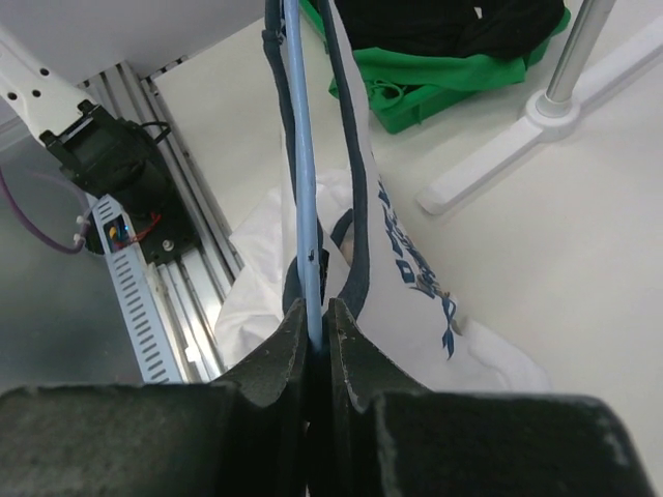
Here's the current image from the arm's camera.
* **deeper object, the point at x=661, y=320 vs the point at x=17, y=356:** The point at x=17, y=356
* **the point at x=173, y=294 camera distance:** 18.4 inches
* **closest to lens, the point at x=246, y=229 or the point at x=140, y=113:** The point at x=246, y=229
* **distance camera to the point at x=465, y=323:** 15.4 inches
